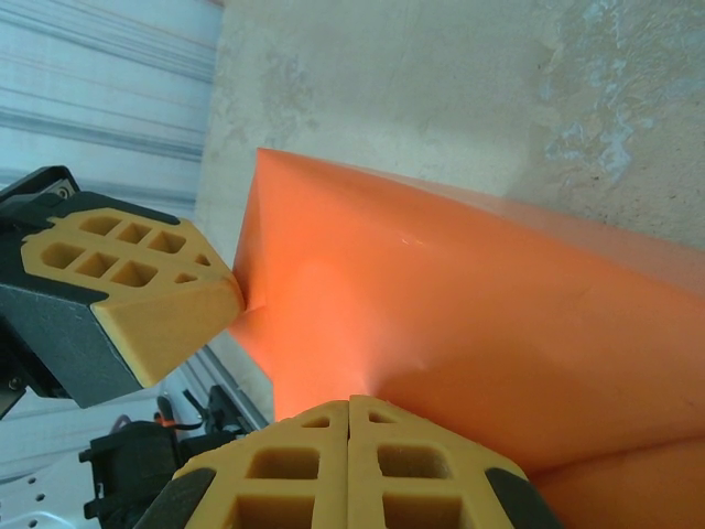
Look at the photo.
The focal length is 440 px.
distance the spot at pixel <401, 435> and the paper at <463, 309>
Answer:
Roughly 24 millimeters.
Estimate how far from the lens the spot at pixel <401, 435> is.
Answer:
Roughly 74 millimeters.
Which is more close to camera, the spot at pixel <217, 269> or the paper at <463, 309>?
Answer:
The paper at <463, 309>.
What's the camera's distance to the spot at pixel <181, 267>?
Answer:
Roughly 137 millimeters.
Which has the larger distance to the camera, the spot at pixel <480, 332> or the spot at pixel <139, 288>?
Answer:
The spot at pixel <139, 288>.
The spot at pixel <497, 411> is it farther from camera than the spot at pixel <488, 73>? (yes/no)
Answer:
No.
